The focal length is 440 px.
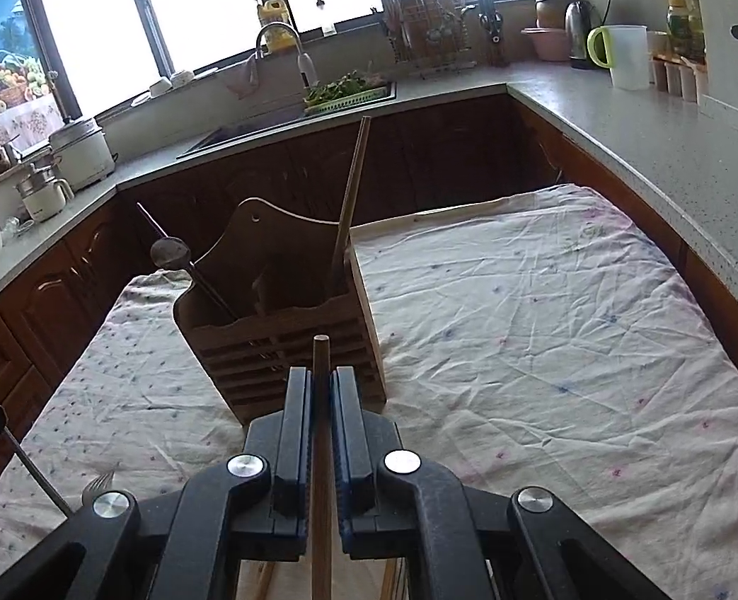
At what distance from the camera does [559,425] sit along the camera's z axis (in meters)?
0.311

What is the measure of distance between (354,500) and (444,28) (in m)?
1.662

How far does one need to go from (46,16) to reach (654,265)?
2.853 metres

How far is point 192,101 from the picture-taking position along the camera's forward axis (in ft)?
5.711

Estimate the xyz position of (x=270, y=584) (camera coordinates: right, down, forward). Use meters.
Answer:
(-0.062, 0.202, 0.253)

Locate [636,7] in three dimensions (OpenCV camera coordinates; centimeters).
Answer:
(92.9, -92.0, 99.1)

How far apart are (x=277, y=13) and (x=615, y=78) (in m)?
1.386

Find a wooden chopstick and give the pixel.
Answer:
[321, 546]

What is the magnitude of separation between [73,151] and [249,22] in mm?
1023

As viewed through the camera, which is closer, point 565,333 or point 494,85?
point 565,333

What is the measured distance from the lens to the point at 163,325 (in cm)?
57.3

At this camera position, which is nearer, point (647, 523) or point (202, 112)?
point (647, 523)

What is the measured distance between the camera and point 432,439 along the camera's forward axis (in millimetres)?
334

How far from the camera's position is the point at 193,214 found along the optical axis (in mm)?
1467

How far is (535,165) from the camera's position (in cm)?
105.9

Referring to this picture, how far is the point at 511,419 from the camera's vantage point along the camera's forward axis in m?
0.331

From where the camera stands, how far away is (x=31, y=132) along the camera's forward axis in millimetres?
1598

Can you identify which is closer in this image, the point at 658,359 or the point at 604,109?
the point at 658,359
